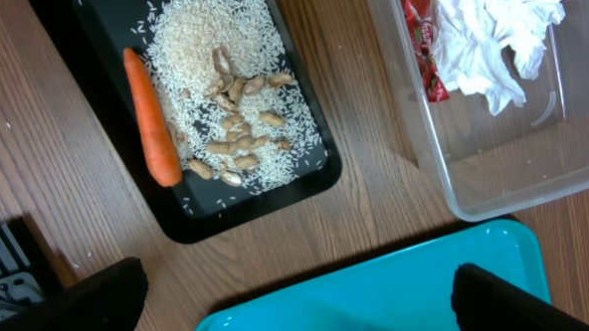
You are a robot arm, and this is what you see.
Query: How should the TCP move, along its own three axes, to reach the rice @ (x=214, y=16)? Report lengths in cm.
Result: left 8.0 cm, up 6.3 cm, forward 25.5 cm
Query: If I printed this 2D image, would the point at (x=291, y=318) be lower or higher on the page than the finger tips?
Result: lower
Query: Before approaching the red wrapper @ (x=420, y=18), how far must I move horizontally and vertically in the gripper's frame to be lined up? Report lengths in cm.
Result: right 10.1 cm, up 6.2 cm
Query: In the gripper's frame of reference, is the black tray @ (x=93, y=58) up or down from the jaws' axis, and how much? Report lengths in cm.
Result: up 2.8 cm
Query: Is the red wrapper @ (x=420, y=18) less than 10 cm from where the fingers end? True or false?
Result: false
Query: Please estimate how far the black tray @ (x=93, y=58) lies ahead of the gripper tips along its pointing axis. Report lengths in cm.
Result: 24.2 cm
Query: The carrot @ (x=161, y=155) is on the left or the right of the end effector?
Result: left
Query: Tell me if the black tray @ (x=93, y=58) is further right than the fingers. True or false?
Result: false
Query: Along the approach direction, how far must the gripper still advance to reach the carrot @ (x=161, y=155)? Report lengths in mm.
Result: 209 mm
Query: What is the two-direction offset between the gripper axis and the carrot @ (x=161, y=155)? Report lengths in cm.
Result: left 13.3 cm, down 5.8 cm
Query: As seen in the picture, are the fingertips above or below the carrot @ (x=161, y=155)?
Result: below
